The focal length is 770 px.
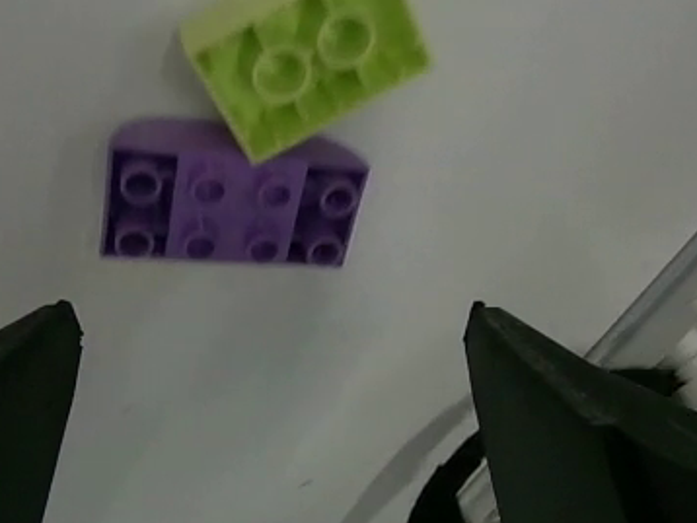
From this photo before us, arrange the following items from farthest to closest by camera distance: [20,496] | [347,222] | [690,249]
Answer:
[690,249]
[347,222]
[20,496]

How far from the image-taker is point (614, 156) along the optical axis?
0.230 meters

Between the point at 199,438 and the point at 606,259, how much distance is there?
147 millimetres

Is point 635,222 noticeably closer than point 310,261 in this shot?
No

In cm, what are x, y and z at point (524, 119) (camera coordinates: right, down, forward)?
(4.9, -4.0, 21.4)

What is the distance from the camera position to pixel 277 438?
26.4 cm

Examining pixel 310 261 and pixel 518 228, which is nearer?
pixel 310 261

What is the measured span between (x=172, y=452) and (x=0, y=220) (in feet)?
0.339

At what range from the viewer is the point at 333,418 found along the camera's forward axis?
10.47 inches

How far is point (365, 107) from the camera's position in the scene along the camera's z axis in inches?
7.82

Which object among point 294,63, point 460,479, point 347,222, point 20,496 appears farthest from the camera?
point 460,479

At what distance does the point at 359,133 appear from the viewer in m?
0.203

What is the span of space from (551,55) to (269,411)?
0.142 m

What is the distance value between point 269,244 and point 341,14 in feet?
0.197

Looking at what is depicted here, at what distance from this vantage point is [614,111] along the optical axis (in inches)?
8.66

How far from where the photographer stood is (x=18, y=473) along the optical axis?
0.119 metres

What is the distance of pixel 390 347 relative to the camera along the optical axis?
0.828ft

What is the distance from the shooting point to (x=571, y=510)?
3.85 inches

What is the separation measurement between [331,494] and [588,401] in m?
0.208

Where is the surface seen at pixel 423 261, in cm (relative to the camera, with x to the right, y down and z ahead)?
(2.2, 0.0, 23.4)

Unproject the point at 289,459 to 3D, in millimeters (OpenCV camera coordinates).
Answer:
(-21, 70, 272)

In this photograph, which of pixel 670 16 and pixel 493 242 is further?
pixel 493 242

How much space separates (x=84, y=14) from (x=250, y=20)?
4.1cm
